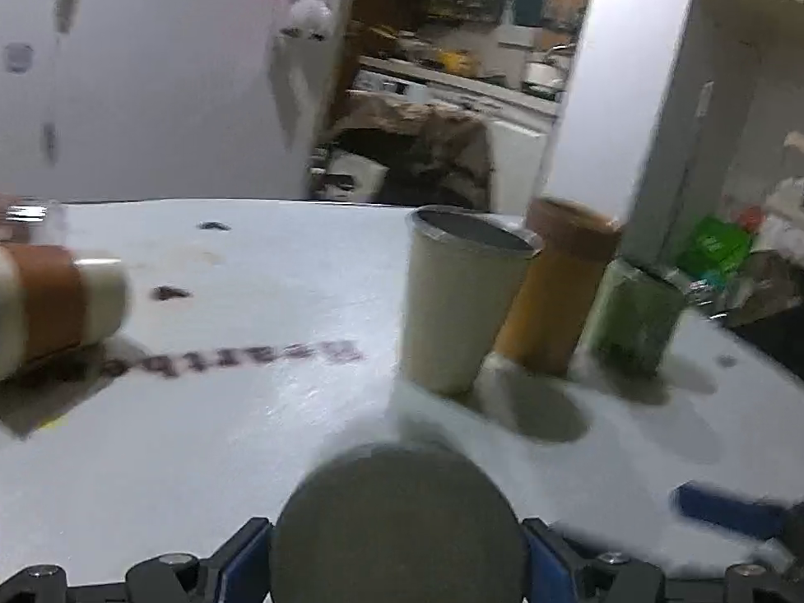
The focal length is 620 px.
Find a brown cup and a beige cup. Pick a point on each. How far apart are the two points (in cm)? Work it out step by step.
Brown cup: at (550, 309), depth ≈ 42.4 cm
Beige cup: at (468, 265), depth ≈ 34.0 cm
Difference in the image plane ≈ 7.0 cm
Depth difference = 42.4 − 34.0 = 8.4 cm
Straight-line distance = √(difference in the image plane² + depth difference²) = √(7.0² + 8.4²) = 10.9 cm
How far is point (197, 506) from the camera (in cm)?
26.1
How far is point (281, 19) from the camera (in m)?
1.064
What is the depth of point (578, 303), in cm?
42.5
